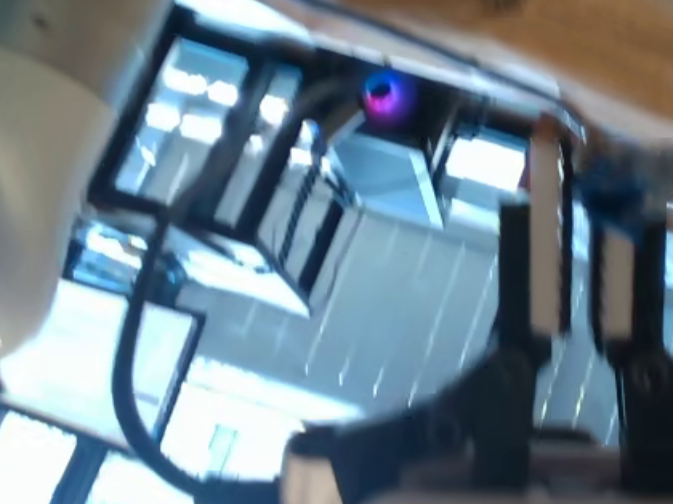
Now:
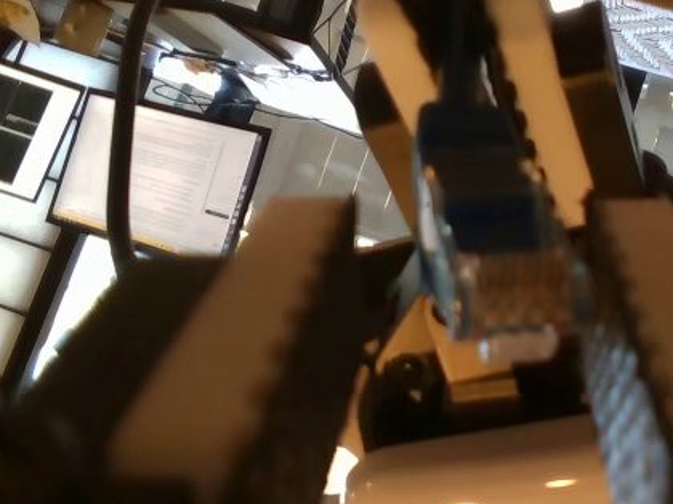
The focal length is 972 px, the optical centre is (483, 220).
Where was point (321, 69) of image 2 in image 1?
[262, 264]
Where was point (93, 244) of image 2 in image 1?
[14, 423]
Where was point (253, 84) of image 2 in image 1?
[189, 265]
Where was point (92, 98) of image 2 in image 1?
hidden
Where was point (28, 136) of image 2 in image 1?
out of view
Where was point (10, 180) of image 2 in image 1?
out of view
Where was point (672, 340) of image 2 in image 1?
on the gripper
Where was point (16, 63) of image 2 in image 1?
out of view
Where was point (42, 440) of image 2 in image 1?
on the gripper
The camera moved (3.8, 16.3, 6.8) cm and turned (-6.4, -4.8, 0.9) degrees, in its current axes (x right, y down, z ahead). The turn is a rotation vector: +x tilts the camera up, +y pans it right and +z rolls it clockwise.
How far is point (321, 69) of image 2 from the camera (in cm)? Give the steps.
Same point in image 1: (262, 264)
Lens distortion: small
Corrected for the turn = (262, 264) rotated by (6.4, 4.8, -0.9) degrees = (346, 158)
Shift in y = 158 - 69 = 89 px
Pixels from centre = 158 - 220 = -62 px
Depth = (focal length * move down - pixels from centre * move ahead) / shift = (972 * 16.3 - (-62) * 6.8) / 89 = (15843.6 - (-421.6)) / 89 = 16265.2 / 89 = 182.8 cm
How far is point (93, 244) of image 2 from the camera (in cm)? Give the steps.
Same point in image 1: (14, 423)
Lens distortion: small
Corrected for the turn = (14, 423) rotated by (6.4, 4.8, -0.9) degrees = (120, 313)
Shift in y = 313 - 244 = 69 px
Pixels from centre = 313 - 220 = 93 px
Depth = (focal length * move down - pixels from centre * move ahead) / shift = (972 * 16.3 - 93 * 6.8) / 69 = (15843.6 - 632.4) / 69 = 15211.2 / 69 = 220.5 cm
